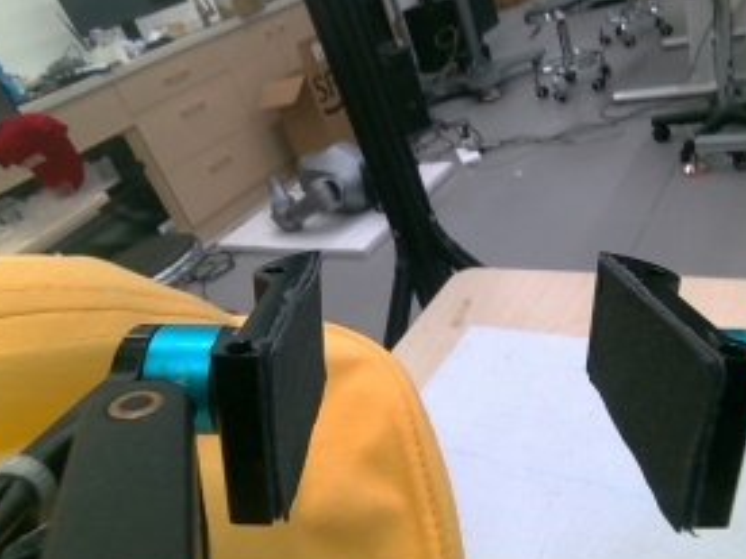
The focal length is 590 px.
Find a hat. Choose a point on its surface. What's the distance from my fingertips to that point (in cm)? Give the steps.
Where the fingertips would meet: pixel (452, 310), depth ≈ 11.4 cm
Hat: pixel (31, 144), depth ≈ 129.2 cm
Forward = object depth − fingertip depth = 129.2 − 11.4 = 117.8 cm
Right of the fingertips ≈ -83.5 cm
Down from the fingertips ≈ -29.1 cm
Distance = √(forward² + right² + down²) = √(117.8² + (-83.5)² + (-29.1)²) = 147.3 cm
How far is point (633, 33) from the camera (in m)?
3.454
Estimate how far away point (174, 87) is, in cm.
256.6
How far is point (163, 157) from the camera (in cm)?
254.5
